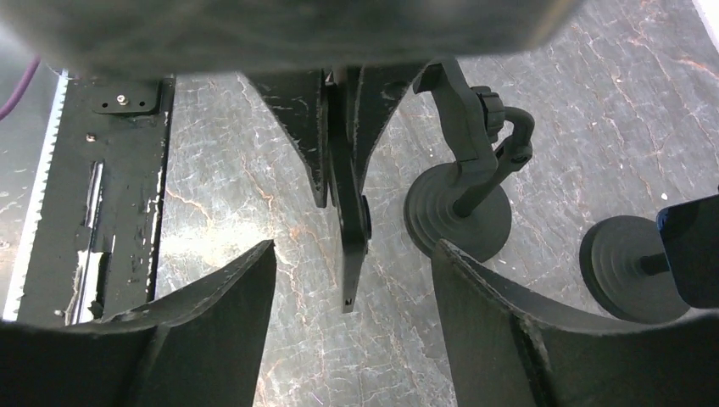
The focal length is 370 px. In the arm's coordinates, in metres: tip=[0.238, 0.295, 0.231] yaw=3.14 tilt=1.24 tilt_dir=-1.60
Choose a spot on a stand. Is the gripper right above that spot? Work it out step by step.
Stand: at (458, 209)
Going straight down, the gripper lands at: (353, 245)
Error right in the image ≈ 0.116 m
Error up in the image ≈ 0.086 m
Image right, in the arm's axes = (cos(yaw), sin(yaw)) = (cos(3.14), sin(3.14)) = (-1.000, 0.002)
Image up, in the arm's axes = (-sin(yaw), cos(yaw)) = (-0.002, -1.000)
Move = error right × image right + error up × image up = 0.116 × (-1.000, 0.002) + 0.086 × (-0.002, -1.000) = (-0.116, -0.086) m
Target = tip + move = (0.238, 0.295) + (-0.116, -0.086) = (0.122, 0.209) m
Length of the move = √((-0.116)² + (-0.086)²) = 0.144 m
Lined up (within 0.02 m)? 0.144 ≥ 0.02, so no
